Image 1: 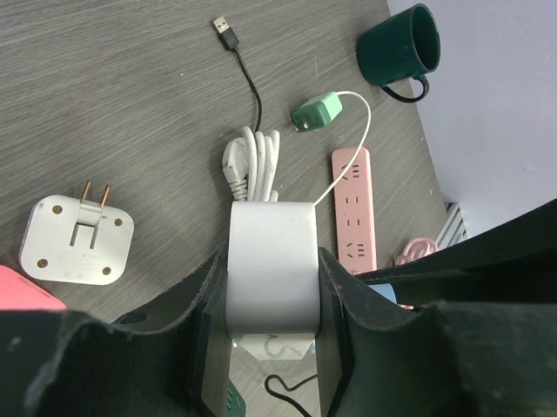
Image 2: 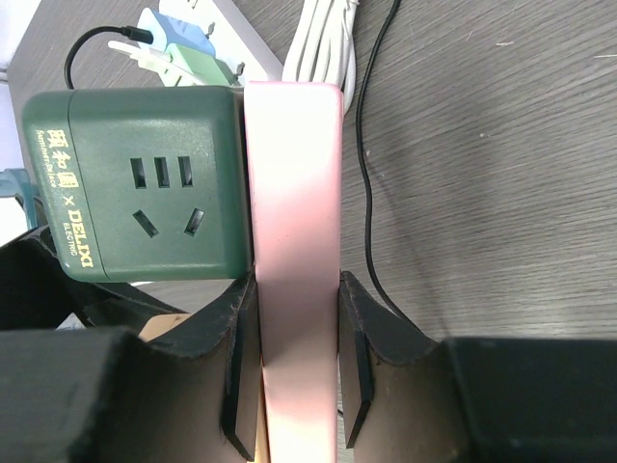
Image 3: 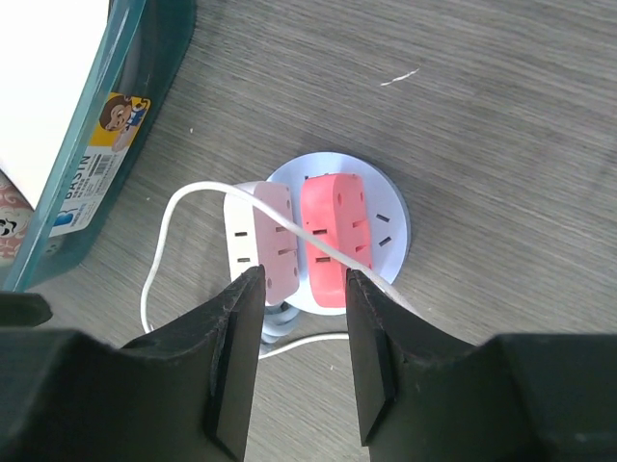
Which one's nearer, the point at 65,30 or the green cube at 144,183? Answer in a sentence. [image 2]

The nearer one is the green cube at 144,183.

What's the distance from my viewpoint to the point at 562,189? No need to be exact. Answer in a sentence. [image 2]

Its depth is about 18 cm.

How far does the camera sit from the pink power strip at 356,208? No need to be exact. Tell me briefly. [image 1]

Depth: 42 cm.

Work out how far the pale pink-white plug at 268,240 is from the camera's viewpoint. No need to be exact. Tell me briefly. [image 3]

Maybe 19 cm.

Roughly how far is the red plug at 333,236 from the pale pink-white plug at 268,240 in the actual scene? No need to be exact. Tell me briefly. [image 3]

4 cm

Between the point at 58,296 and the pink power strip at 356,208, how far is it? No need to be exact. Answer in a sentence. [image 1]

I'd say 32 cm.

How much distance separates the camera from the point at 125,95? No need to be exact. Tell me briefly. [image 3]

Looks like 25 cm.

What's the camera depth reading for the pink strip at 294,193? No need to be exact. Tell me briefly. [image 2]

Roughly 11 cm.

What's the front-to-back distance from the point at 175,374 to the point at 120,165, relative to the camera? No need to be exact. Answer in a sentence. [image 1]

I'd say 21 cm.

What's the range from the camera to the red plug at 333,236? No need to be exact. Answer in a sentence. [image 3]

The red plug at 333,236 sits about 17 cm away.

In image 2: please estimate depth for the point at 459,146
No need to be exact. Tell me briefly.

21 cm or so.

